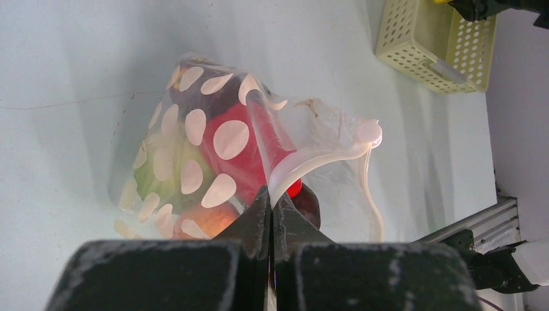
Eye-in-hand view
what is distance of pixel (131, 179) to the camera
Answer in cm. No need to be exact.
It's about 31 cm away.
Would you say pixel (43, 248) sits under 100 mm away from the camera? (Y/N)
N
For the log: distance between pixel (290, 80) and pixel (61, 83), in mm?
The distance is about 273 mm.
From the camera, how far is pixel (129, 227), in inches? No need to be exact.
Depth: 12 in.
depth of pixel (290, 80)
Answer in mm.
I'd estimate 407 mm.
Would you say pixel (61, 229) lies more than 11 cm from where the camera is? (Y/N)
Y
